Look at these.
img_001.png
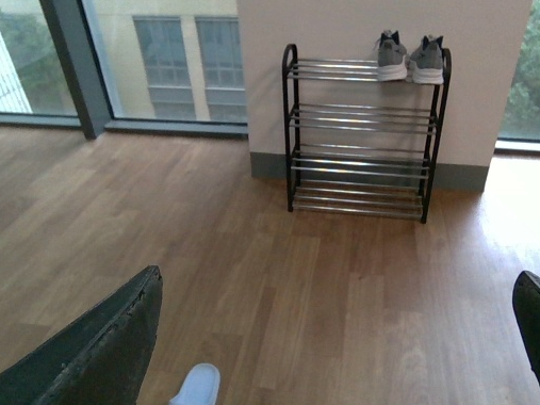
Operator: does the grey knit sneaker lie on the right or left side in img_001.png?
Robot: right
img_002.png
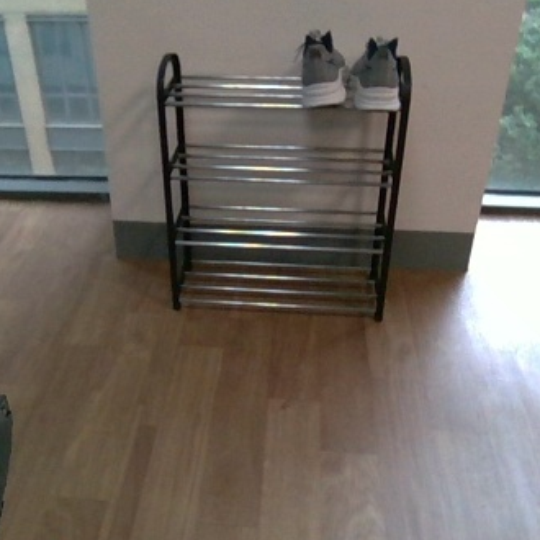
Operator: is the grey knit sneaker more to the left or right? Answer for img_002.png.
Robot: right
